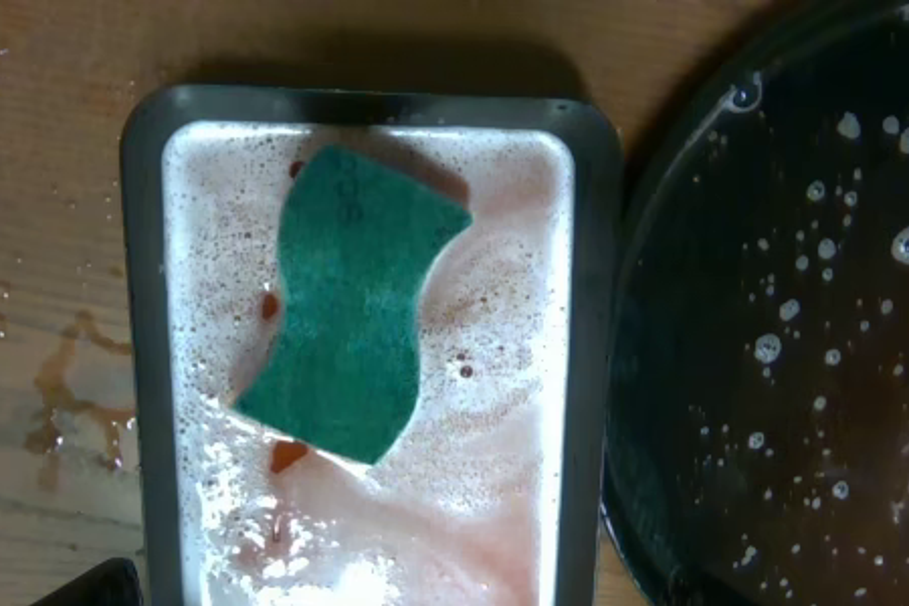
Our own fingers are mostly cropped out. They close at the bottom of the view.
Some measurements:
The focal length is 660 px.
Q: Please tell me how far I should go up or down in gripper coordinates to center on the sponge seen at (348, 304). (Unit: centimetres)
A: 2.3 centimetres down
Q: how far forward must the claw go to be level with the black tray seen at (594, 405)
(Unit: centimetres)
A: 18.8 centimetres
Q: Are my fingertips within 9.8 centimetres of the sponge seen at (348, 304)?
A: no
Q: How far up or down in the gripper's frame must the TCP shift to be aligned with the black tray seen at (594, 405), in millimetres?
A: 75 millimetres down
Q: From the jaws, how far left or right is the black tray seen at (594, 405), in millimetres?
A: 88 millimetres right
